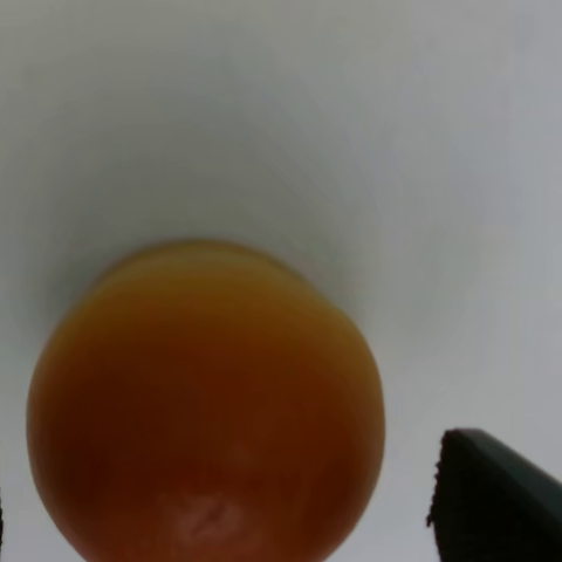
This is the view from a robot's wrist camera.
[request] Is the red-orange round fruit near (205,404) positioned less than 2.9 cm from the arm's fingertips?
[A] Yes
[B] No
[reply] A
